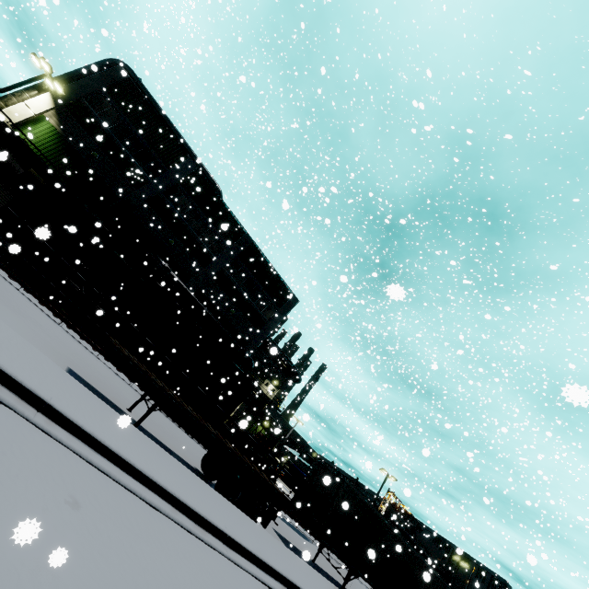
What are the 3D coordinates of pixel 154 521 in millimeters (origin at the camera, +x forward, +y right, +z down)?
(5348, -2548, 4119)

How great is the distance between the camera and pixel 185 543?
5566 mm

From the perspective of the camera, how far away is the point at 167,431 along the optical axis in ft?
45.3

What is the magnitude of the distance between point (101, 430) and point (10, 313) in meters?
7.54

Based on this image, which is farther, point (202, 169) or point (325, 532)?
point (202, 169)

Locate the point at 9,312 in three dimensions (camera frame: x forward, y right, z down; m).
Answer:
(10.31, -9.97, 0.63)

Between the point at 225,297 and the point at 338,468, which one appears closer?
the point at 225,297

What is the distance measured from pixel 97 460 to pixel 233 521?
4.78 m

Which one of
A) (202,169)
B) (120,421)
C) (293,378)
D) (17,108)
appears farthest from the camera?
(293,378)

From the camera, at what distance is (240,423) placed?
421 centimetres

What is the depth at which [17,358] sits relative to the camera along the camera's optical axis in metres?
5.86

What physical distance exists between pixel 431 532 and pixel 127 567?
3854 inches

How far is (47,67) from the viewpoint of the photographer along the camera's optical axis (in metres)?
19.2

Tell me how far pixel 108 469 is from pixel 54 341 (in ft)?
27.4

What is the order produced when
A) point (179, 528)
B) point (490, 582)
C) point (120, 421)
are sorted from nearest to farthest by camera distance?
1. point (120, 421)
2. point (179, 528)
3. point (490, 582)

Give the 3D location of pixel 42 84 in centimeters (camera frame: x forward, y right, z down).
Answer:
(2117, -1810, -1512)

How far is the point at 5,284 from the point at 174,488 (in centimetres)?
1128

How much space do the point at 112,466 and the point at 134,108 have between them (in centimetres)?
2733

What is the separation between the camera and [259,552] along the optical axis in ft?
24.7

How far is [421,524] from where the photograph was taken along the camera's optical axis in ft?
253

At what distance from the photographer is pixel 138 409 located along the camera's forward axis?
13.2 metres

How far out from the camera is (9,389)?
16.4ft

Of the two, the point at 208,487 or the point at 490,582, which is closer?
the point at 208,487
